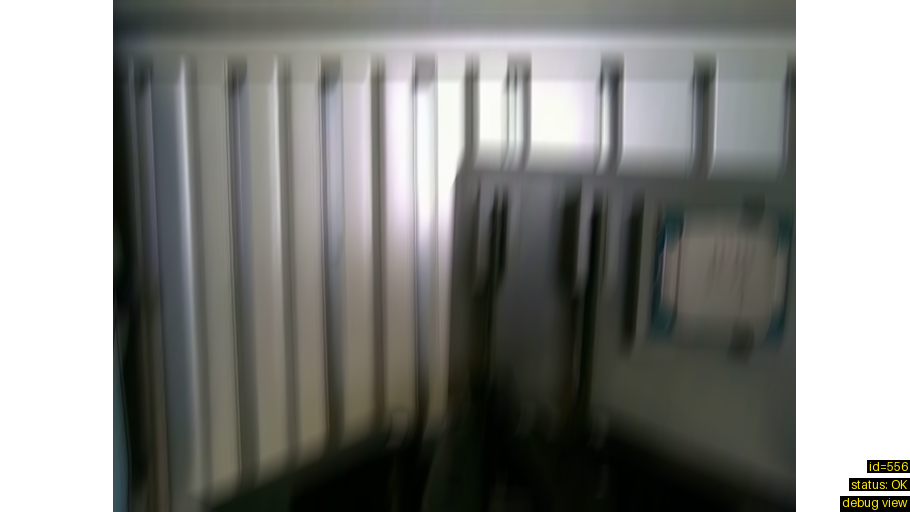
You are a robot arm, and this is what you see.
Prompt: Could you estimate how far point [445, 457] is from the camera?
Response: 0.089 metres

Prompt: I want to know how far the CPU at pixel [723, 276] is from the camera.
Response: 0.160 metres

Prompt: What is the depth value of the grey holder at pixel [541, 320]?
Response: 0.175 metres

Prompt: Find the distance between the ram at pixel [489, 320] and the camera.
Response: 0.170 metres

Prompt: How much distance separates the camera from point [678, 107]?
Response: 0.177 metres

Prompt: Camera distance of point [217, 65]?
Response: 0.178 metres

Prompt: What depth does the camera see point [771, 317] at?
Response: 0.164 metres

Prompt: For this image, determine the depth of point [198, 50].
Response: 0.177 metres

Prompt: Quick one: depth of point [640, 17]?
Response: 0.177 metres

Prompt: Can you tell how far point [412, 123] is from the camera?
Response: 0.180 metres

